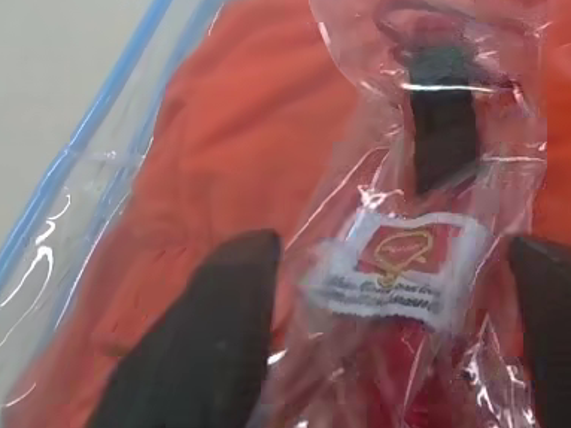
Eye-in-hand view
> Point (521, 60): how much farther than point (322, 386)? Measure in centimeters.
2.9 centimetres
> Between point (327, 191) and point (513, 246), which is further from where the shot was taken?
point (327, 191)
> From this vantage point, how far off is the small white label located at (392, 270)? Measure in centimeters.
10.2 centimetres
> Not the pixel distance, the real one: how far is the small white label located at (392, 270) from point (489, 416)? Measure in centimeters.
2.9 centimetres
